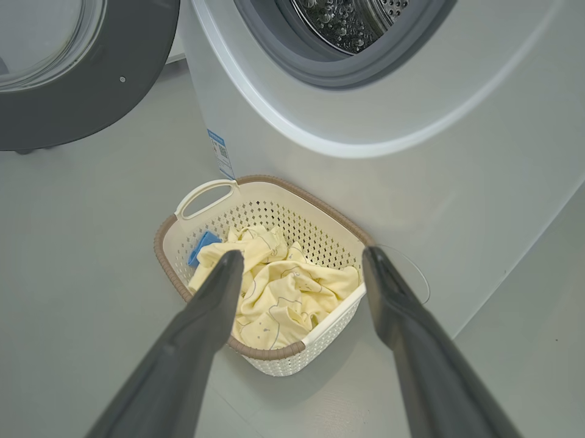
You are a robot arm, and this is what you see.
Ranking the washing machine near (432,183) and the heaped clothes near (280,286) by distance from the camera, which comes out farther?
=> The heaped clothes.
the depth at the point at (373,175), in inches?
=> 13.6 in.
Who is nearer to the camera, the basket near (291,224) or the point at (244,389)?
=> The point at (244,389).
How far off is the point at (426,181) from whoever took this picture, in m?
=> 0.295 m.
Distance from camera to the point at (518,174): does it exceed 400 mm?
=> No.
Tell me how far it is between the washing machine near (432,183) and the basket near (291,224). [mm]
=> 271 mm.
